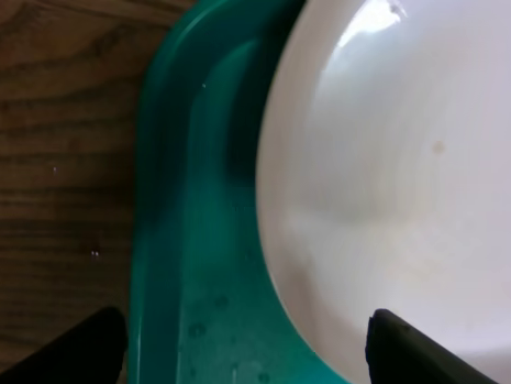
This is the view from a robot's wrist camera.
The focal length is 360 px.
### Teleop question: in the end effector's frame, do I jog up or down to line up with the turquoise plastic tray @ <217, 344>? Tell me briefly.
Shift down.

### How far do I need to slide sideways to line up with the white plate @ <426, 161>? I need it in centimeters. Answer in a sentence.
Lining my fingers up with the white plate @ <426, 161> takes a sideways move of 7 centimeters to the right.

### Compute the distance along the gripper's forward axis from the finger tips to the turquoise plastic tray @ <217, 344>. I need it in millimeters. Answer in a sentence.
The forward offset of the turquoise plastic tray @ <217, 344> from the gripper's fingertips along the gripper's pointing direction is 35 millimeters.

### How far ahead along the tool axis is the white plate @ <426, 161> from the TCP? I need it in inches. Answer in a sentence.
The forward distance from the fingertips along the gripper's pointing direction to the white plate @ <426, 161> is 2 inches.

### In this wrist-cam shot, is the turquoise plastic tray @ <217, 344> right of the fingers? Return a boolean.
false

